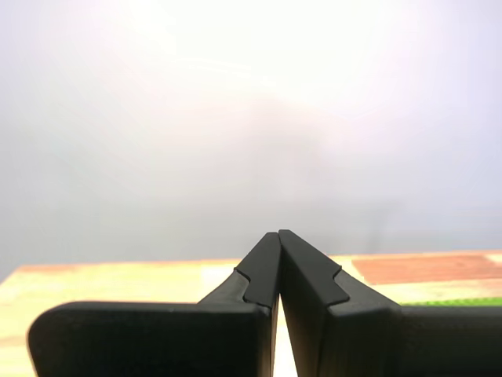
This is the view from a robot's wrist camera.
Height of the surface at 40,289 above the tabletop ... 0.0 centimeters
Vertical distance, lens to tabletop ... 26.4 centimeters
